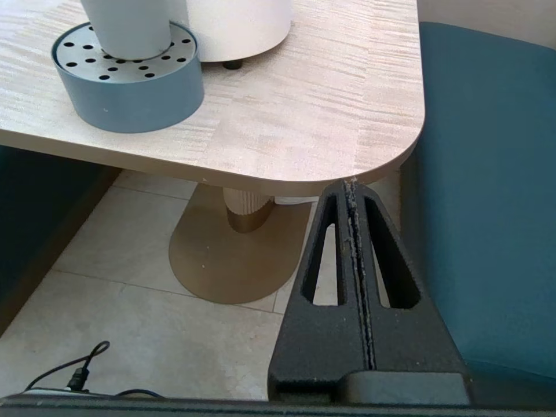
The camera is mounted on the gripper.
1. Camera-to-pixel [353, 355] range?
0.070 m, roughly.
2. Camera-to-pixel [167, 51] range?
0.341 m, roughly.
3. Camera-to-pixel [97, 255] range?
1.101 m, roughly.
4. Camera-to-pixel [250, 326] range?
0.965 m, roughly.
5. Camera-to-pixel [434, 180] range?
0.732 m, roughly.
6. Camera-to-pixel [108, 352] range?
0.927 m, roughly.
